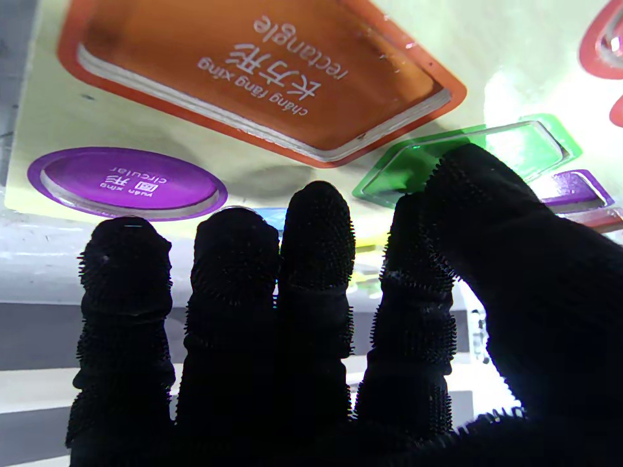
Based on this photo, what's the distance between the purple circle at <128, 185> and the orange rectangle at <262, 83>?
~5.5 centimeters
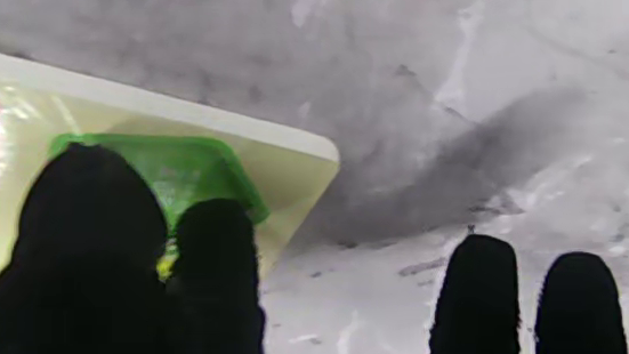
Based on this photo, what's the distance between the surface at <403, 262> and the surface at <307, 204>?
~4.1 centimeters
